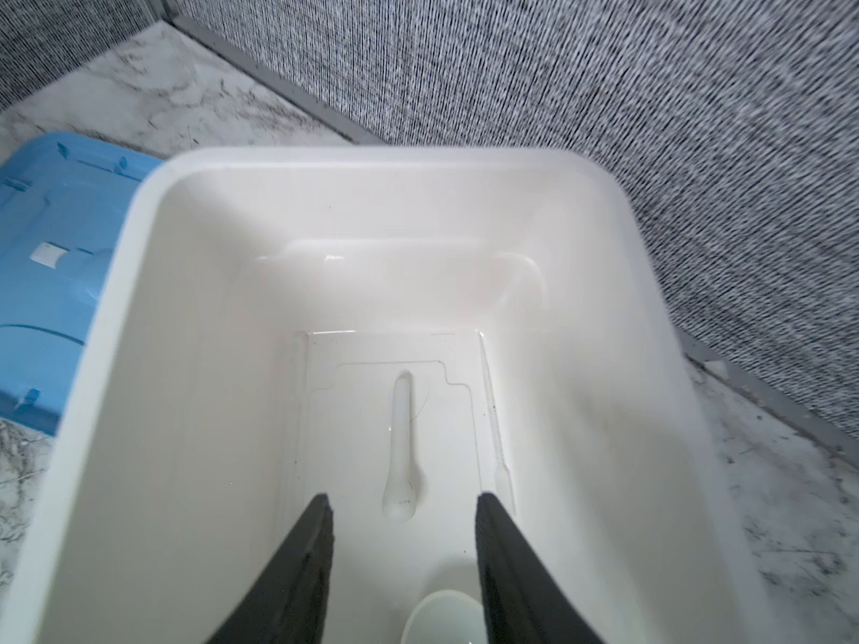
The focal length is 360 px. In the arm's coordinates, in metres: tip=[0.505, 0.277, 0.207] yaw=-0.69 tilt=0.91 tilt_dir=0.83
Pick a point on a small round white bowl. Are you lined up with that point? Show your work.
Small round white bowl: at (442, 616)
Where the gripper would land if lowered vertically: (387, 500)
Error right in the picture ~ 0.040 m
Error up in the picture ~ -0.068 m
Picture right, in the arm's axes = (cos(yaw), sin(yaw)) = (cos(-0.69), sin(-0.69)) = (0.771, -0.637)
Picture up, in the arm's axes = (-sin(yaw), cos(yaw)) = (0.637, 0.771)
Move = error right * picture right + error up * picture up = 0.040 * (0.771, -0.637) + (-0.068) * (0.637, 0.771) = (-0.012, -0.078) m
Target = tip + move = (0.505, 0.277) + (-0.012, -0.078) = (0.493, 0.199) m
Length of the move = sqrt((-0.012)**2 + (-0.078)**2) = 0.079 m
Lined up (within 0.02 m)? 0.079 >= 0.02, so no
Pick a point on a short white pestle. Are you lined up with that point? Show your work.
Short white pestle: at (401, 435)
Where the gripper would land if lowered vertically: (387, 500)
Error right in the picture ~ 0.011 m
Error up in the picture ~ 0.043 m
Picture right, in the arm's axes = (cos(yaw), sin(yaw)) = (cos(-0.69), sin(-0.69)) = (0.771, -0.637)
Picture up, in the arm's axes = (-sin(yaw), cos(yaw)) = (0.637, 0.771)
Move = error right * picture right + error up * picture up = 0.011 * (0.771, -0.637) + 0.043 * (0.637, 0.771) = (0.036, 0.026) m
Target = tip + move = (0.505, 0.277) + (0.036, 0.026) = (0.541, 0.303) m
Length of the move = sqrt(0.036**2 + 0.026**2) = 0.044 m
Lined up (within 0.02 m)? 0.044 >= 0.02, so no
